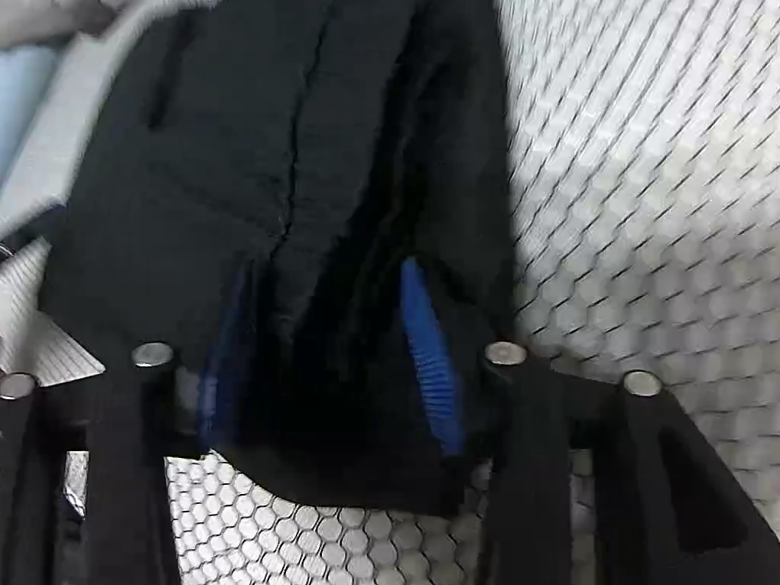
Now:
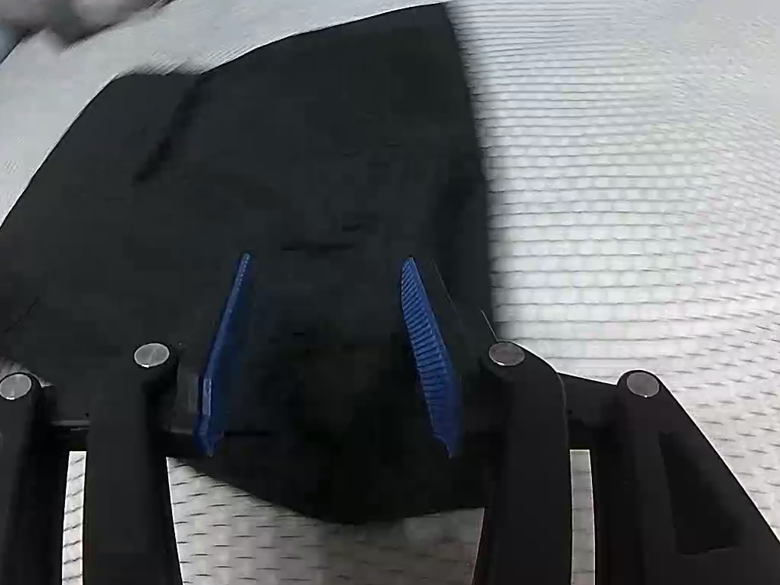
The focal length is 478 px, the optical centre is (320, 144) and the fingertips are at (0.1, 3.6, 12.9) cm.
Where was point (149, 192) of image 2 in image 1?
[167, 136]
